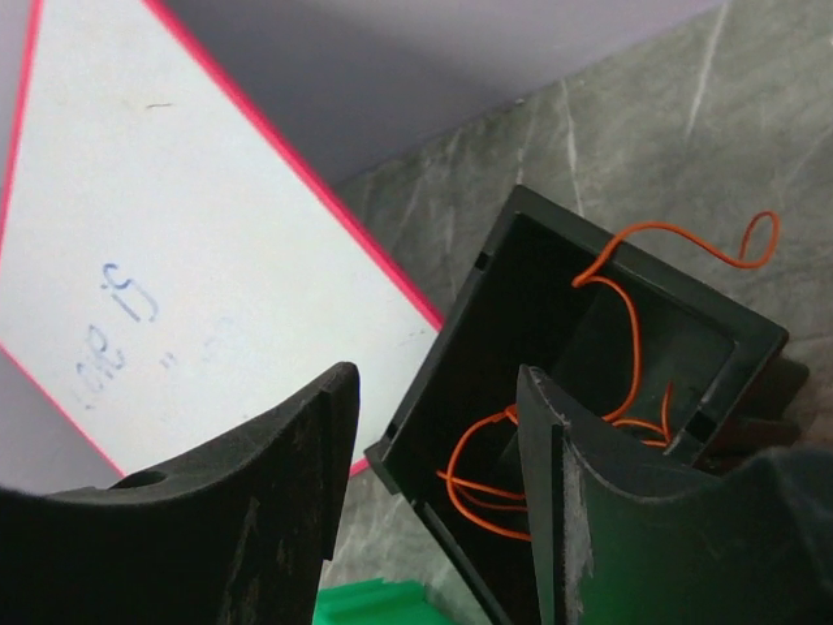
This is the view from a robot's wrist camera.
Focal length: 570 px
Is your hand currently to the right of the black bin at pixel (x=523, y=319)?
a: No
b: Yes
a: No
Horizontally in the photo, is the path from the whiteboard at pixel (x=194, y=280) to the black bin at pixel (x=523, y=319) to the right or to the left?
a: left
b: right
b: right
